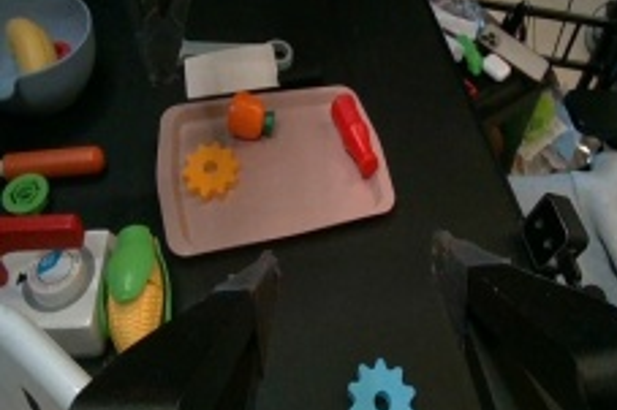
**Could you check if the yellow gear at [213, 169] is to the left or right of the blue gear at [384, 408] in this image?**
left

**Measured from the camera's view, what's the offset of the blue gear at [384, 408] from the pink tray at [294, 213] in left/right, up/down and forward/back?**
right by 8.1 cm / down by 11.1 cm / back by 9.1 cm

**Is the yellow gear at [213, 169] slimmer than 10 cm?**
yes

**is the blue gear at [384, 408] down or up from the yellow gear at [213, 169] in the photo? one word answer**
down

